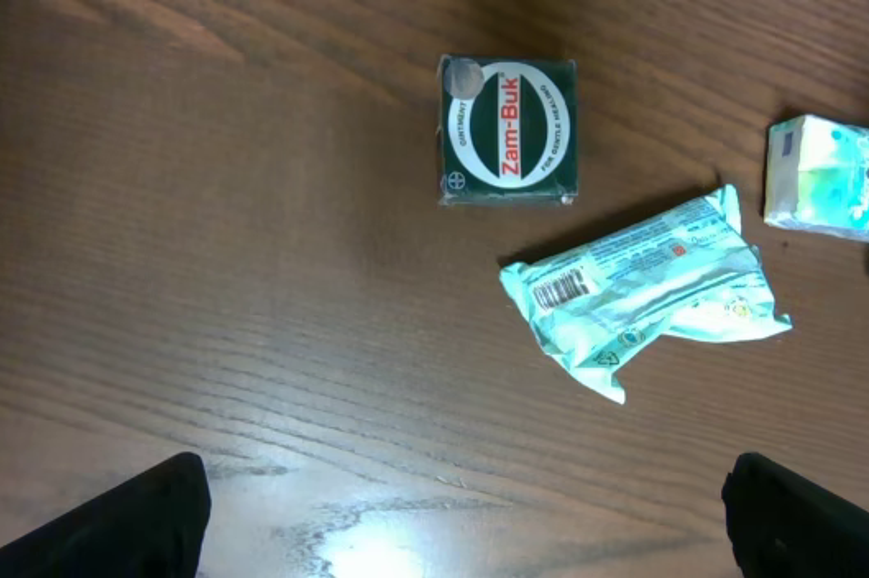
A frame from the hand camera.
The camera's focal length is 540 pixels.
As viewed by the camera, the gripper fingers sit, relative to the green Zam-Buk box at pixel (510,97), on the left.
For the teal packet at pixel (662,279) to get to the green Zam-Buk box at pixel (510,97), it must be dragged across the image to the left.
Toward the barcode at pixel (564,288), the green Zam-Buk box at pixel (510,97) must move in the image in this vertical direction: down.
The position of the barcode at pixel (564,288), relative to the teal packet at pixel (662,279) in the camera's left/right, up/down and forward/back directions, is 0.044 m left, 0.004 m down and 0.004 m forward.
